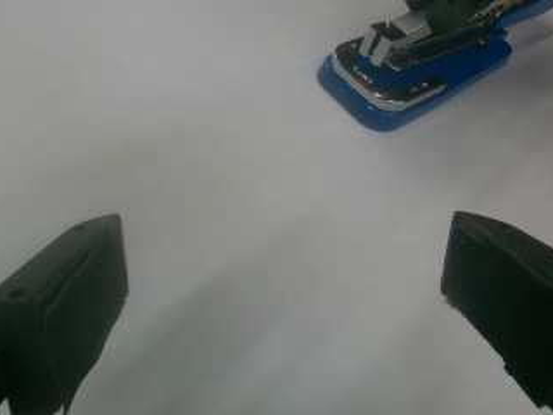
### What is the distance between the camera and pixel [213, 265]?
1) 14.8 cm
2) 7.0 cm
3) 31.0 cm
1

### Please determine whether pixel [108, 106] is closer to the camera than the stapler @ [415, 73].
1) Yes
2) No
1

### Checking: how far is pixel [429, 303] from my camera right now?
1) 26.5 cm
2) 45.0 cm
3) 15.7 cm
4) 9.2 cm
3

